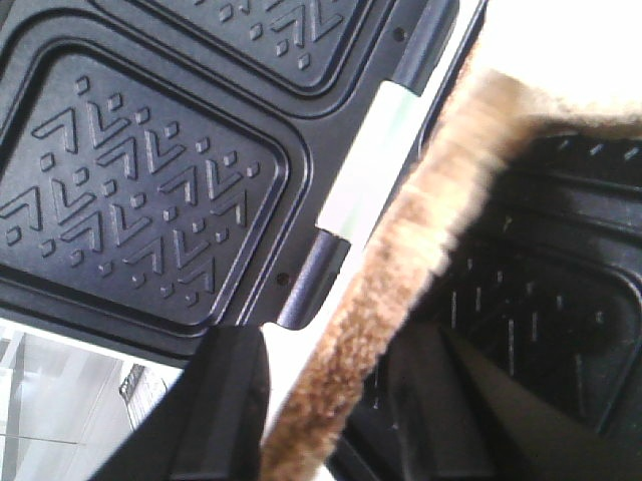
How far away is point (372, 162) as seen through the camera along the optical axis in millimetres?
234

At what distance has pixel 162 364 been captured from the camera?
22.9 centimetres

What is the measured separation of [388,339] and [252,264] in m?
0.115

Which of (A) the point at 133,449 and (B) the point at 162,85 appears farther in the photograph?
(B) the point at 162,85

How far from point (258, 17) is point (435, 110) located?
3.51 inches

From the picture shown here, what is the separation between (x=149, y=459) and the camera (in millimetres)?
77

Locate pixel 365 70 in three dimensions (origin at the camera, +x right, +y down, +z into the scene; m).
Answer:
(0.023, -0.075, 0.234)

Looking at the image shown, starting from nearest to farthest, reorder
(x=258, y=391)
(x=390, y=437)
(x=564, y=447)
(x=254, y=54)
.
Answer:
(x=564, y=447), (x=258, y=391), (x=390, y=437), (x=254, y=54)

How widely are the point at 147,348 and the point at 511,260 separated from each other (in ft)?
0.525

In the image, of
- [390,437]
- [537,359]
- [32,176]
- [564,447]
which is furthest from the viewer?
[32,176]

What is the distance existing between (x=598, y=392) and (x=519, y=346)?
0.027 m

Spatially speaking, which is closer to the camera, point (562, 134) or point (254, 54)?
point (562, 134)

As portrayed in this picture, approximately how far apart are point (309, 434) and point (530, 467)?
7.5cm

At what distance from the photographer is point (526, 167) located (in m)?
0.170

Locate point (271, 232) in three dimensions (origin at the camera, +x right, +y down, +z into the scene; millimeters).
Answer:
(-22, 2, 234)

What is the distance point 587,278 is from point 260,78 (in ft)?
0.500

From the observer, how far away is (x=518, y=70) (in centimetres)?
15.8

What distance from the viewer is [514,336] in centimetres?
15.4

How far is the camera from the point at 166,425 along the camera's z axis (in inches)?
3.31

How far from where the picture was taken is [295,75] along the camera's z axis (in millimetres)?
226

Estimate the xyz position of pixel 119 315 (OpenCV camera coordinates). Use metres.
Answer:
(-0.087, 0.038, 0.218)

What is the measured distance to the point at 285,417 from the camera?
132 millimetres
